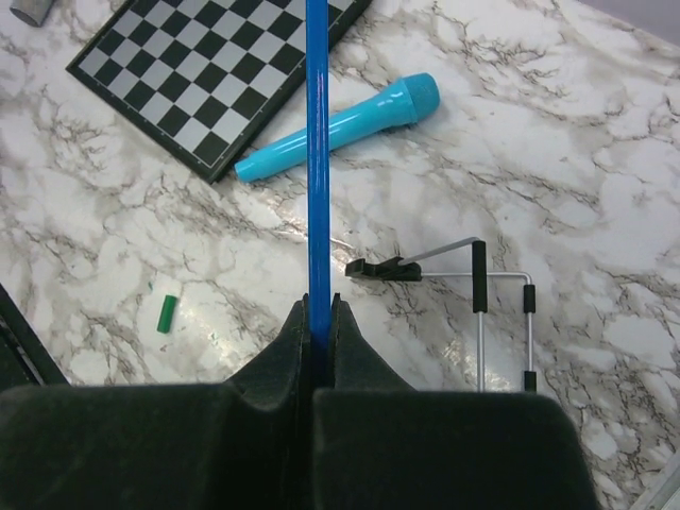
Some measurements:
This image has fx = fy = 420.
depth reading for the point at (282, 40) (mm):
510
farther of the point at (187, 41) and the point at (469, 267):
point at (187, 41)
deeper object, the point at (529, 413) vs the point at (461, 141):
point at (461, 141)
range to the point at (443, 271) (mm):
417
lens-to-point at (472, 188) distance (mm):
433
